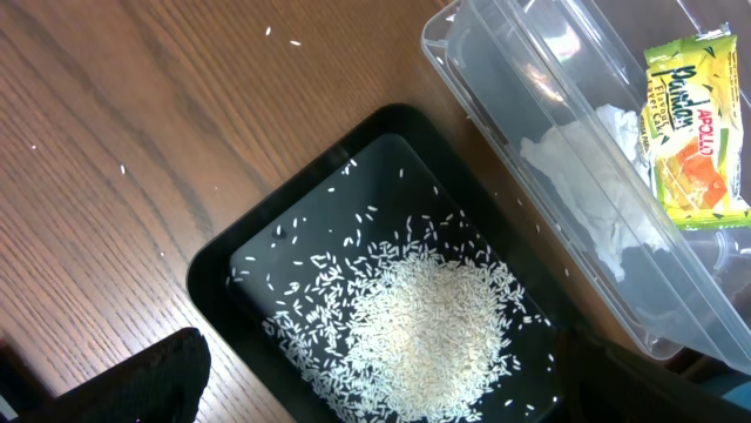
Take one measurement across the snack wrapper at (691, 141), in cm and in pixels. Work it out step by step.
True size ≈ 13.0 cm
Edge pixels: (683, 38), (698, 227)
Size in pixels = √((698 - 683)² + (227 - 38)²) = 190 px
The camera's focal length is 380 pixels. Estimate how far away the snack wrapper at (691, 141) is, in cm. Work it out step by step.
Distance from the camera = focal length · true size / size in pixels = 380 · 13.0 / 190 = 26.0 cm
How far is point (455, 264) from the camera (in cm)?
28.8
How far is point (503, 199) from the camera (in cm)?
29.8
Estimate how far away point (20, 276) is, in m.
0.25
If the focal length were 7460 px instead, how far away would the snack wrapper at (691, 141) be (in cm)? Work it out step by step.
Distance from the camera = focal length · true size / size in pixels = 7460 · 13.0 / 190 = 510.4 cm
